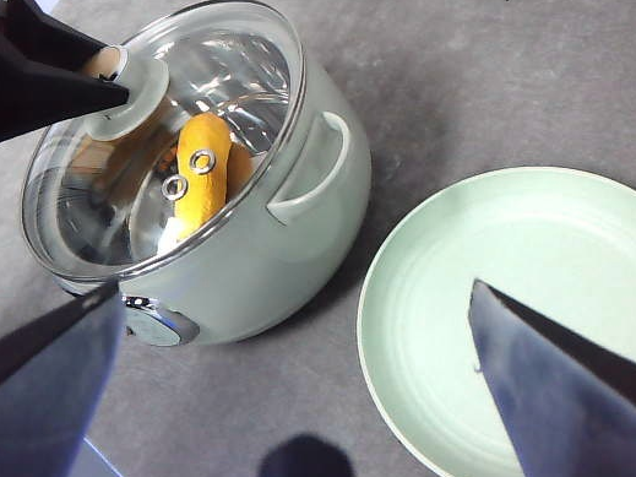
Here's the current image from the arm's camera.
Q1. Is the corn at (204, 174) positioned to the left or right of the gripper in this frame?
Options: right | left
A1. left

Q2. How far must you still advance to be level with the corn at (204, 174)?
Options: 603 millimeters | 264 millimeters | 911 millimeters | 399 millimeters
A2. 264 millimeters

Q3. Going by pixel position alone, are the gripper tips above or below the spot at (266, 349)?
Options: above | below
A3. above

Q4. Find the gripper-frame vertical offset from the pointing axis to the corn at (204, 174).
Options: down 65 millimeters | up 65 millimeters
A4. down 65 millimeters

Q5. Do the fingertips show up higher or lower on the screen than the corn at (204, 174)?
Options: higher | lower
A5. lower

